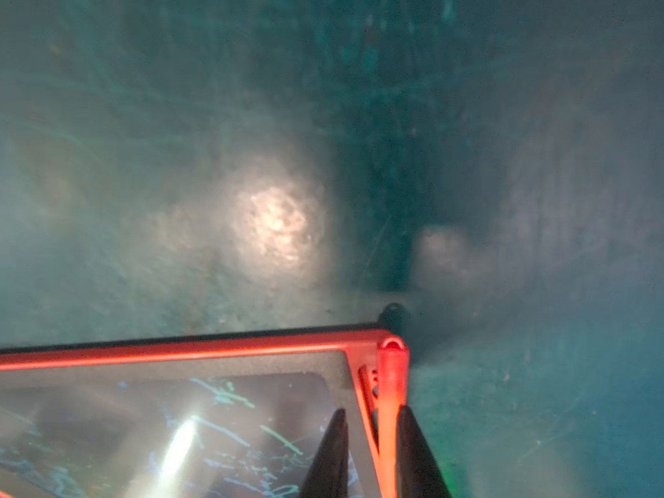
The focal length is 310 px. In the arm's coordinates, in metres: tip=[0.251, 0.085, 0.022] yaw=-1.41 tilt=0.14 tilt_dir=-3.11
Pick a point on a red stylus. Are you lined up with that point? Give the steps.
Red stylus: pixel (392, 373)
Where the gripper would land: (368, 400)
Gap right in the picture ≈ 0.007 m
Gap up in the picture ≈ 0.017 m
Picture right, in the arm's axes = (cos(yaw), sin(yaw)) = (cos(-1.41), sin(-1.41)) = (0.160, -0.987)
Picture up, in the arm's axes = (-sin(yaw), cos(yaw)) = (0.987, 0.160)
Move = gap right * picture right + gap up * picture up = 0.007 * (0.160, -0.987) + 0.017 * (0.987, 0.160) = (0.018, -0.004) m
Target = tip + move = (0.251, 0.085) + (0.018, -0.004) = (0.269, 0.081) m
Distance to move = sqrt(0.018^2 + (-0.004)^2) = 0.018 m
Lined up (within 0.02 m)? 0.018 < 0.02, so yes
